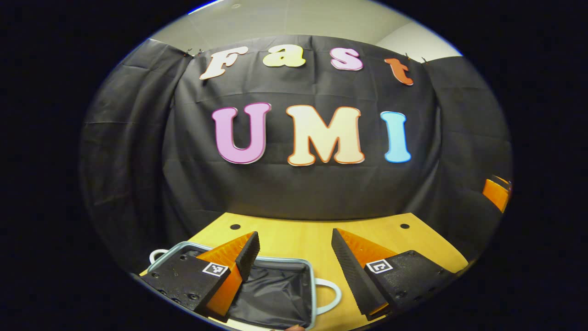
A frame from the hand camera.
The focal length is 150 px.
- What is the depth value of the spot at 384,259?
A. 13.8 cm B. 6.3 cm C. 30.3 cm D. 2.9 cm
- B.
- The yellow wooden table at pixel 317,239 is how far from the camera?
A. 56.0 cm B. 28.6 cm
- A.
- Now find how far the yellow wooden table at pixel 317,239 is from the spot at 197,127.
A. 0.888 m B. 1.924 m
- A.
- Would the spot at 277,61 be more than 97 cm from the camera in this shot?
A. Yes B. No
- B.
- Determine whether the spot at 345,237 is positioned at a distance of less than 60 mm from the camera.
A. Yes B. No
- B.
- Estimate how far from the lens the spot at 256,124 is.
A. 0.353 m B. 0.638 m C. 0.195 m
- B.
